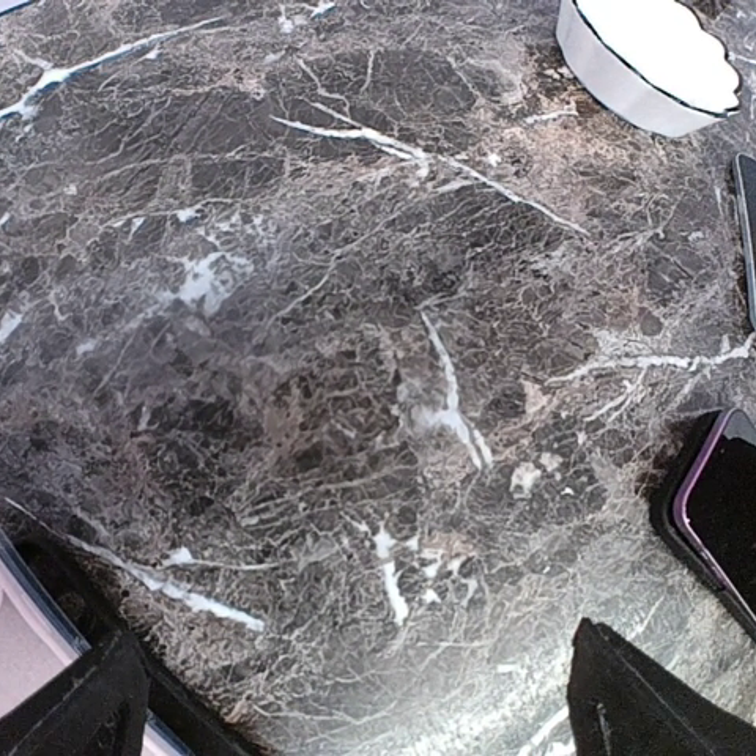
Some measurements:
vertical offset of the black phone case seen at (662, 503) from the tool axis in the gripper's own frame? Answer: Down: 5 cm
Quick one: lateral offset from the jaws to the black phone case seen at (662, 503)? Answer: Right: 14 cm
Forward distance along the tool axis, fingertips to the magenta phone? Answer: Roughly 10 cm
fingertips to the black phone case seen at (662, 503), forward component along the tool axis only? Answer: Roughly 11 cm
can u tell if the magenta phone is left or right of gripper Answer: Right
